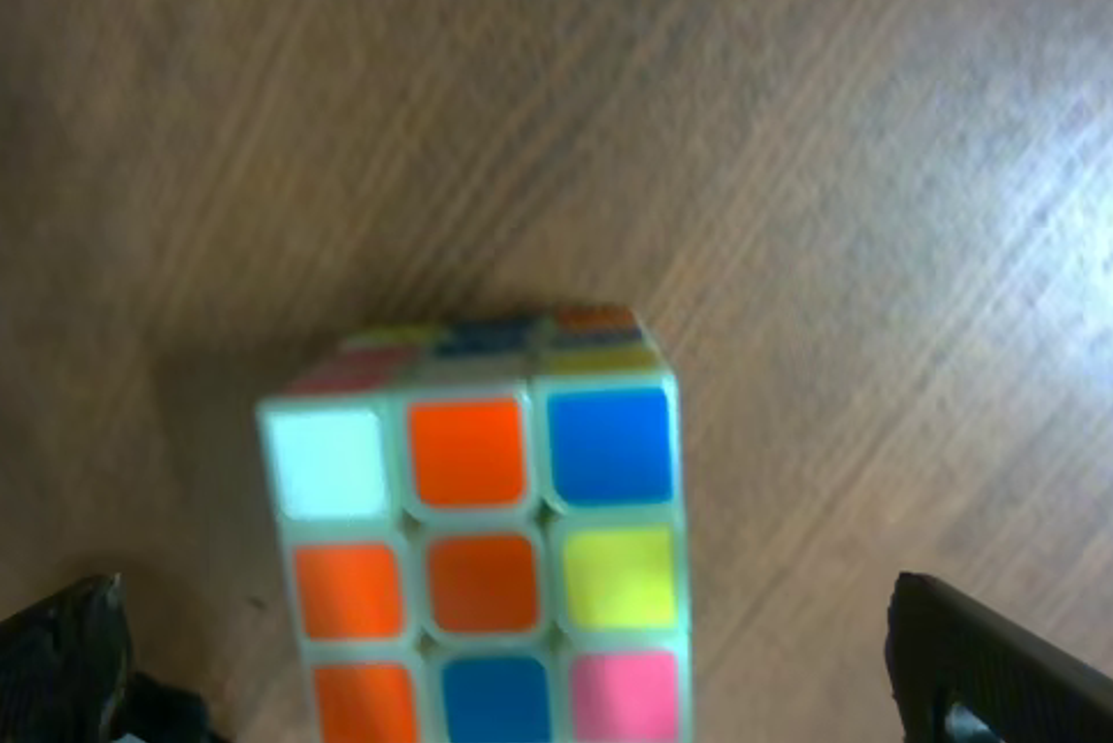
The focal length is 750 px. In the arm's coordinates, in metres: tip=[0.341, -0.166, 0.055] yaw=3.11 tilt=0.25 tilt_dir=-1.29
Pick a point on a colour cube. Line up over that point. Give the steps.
Colour cube: at (472, 440)
Going straight down, the gripper lands at: (491, 582)
Gap right in the image ~ -0.003 m
Gap up in the image ~ 0.021 m
Image right, in the arm's axes = (cos(yaw), sin(yaw)) = (cos(3.11), sin(3.11)) = (-1.000, 0.032)
Image up, in the arm's axes = (-sin(yaw), cos(yaw)) = (-0.032, -1.000)
Move = gap right * image right + gap up * image up = -0.003 * (-1.000, 0.032) + 0.021 * (-0.032, -1.000) = (0.002, -0.021) m
New position = tip + move = (0.341, -0.166) + (0.002, -0.021) = (0.343, -0.187) m
Distance to move = sqrt(0.002**2 + (-0.021)**2) = 0.021 m
Lined up to begin with (within 0.02 m)? 0.021 >= 0.02, so no
